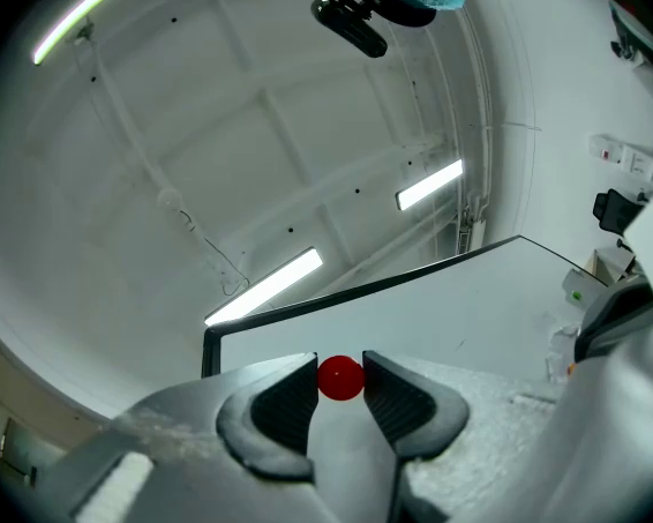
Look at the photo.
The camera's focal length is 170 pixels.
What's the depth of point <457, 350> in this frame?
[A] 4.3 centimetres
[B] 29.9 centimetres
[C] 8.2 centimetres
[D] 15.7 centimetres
D
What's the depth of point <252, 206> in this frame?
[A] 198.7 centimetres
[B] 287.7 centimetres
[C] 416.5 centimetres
A
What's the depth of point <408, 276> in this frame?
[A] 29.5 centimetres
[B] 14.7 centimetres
A
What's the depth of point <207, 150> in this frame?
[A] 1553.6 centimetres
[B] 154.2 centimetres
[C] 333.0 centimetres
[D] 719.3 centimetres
B
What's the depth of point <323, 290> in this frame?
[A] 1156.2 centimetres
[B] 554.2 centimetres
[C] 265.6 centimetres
C
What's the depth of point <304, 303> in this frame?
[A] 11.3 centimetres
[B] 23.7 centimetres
B
